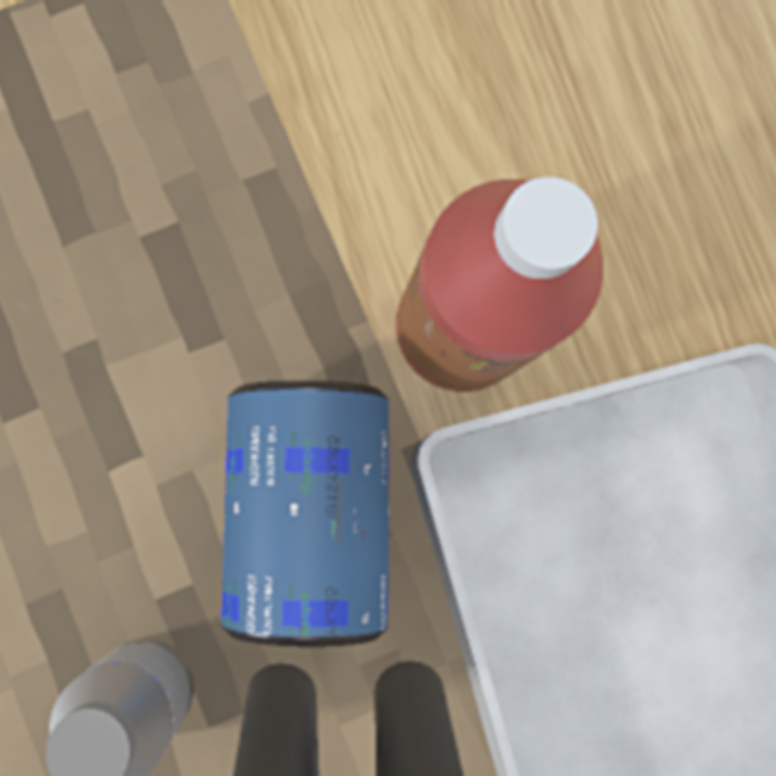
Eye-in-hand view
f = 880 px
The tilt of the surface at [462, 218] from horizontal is 58 deg.
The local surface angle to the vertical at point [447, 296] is 31 deg.
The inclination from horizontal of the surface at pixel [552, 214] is 0 deg.
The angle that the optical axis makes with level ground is 81 deg.
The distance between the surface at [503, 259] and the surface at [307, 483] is 125 mm.
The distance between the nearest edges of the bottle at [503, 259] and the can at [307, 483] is 24 mm.
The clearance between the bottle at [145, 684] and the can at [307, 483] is 30 mm.
